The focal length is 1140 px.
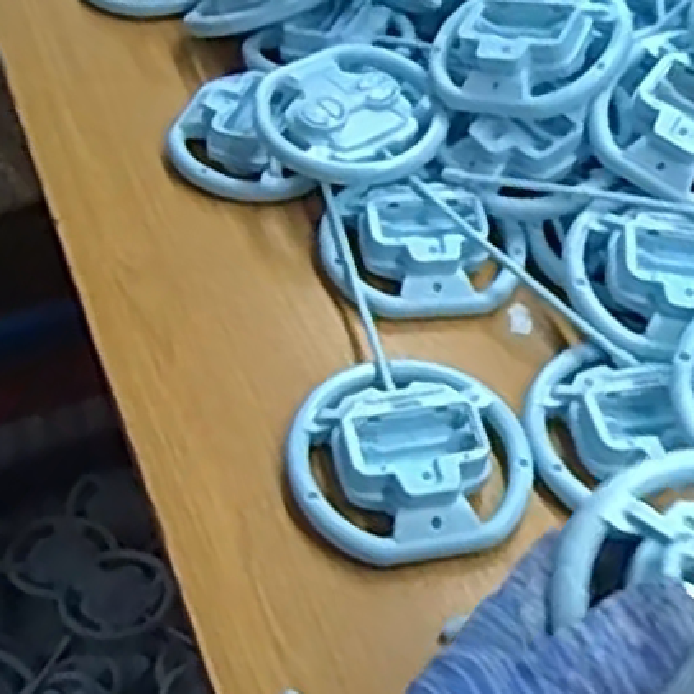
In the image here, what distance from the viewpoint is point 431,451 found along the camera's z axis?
0.501 meters

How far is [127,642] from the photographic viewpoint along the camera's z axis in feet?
3.384

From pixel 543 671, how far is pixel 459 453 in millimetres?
192

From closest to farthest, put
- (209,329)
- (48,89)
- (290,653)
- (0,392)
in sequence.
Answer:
(290,653), (209,329), (48,89), (0,392)

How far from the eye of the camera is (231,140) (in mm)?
640

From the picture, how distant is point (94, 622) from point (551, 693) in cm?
81.1

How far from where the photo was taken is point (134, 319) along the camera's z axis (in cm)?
56.8

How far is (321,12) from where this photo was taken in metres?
0.686

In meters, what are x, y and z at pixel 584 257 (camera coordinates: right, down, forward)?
(0.120, -0.046, 0.582)

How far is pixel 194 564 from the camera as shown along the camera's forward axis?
0.484 meters

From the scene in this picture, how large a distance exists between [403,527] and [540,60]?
0.262 m

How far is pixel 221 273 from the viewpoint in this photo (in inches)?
23.34

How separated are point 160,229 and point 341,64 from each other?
5.80 inches

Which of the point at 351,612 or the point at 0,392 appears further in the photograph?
the point at 0,392

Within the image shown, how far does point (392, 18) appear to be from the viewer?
0.711 metres

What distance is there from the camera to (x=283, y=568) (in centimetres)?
48.3

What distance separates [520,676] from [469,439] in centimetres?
19.8

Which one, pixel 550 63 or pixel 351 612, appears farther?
pixel 550 63

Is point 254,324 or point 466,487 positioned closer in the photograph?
point 466,487

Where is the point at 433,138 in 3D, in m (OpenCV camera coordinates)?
(0.047, -0.113, 0.612)

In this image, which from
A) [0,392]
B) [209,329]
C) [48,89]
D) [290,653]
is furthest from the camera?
[0,392]

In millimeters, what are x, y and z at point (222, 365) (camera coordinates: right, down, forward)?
(-60, 9, 548)

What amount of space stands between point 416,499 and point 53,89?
376mm
